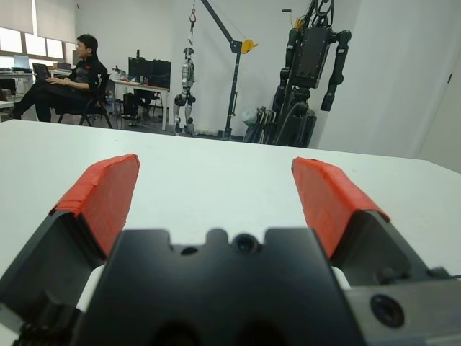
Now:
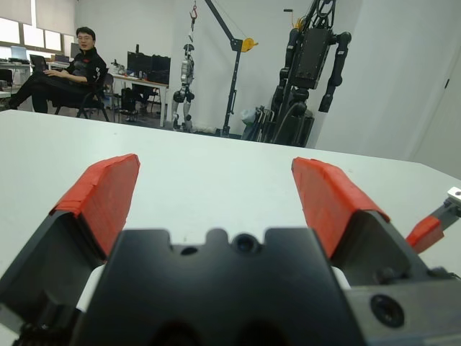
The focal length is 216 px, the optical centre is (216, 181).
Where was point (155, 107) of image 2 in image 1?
[157, 111]
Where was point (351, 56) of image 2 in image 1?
[352, 54]
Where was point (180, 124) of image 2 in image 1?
[182, 127]
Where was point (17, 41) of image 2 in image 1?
[20, 50]
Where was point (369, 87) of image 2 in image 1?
[371, 84]
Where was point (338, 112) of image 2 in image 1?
[341, 111]
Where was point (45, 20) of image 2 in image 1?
[46, 29]
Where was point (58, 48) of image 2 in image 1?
[60, 56]
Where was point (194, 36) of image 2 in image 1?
[194, 39]
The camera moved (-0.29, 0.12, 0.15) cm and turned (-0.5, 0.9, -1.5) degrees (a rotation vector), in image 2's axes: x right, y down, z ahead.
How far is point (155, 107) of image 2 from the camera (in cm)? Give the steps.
Same point in image 1: (157, 111)
Lens distortion: small
Without the rotation = (157, 111) rotated by (0.5, -0.9, 1.5) degrees = (155, 107)
Shift in x = 155 - 155 = 0 px, too small to triangulate
Depth ≈ 376.5 cm
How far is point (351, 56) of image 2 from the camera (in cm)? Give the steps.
Same point in image 1: (352, 54)
Lens distortion: small
Without the rotation = (352, 54) rotated by (0.5, -0.9, 1.5) degrees = (351, 56)
Shift in x = 351 - 351 = 0 px, too small to triangulate
Depth ≈ 263.7 cm
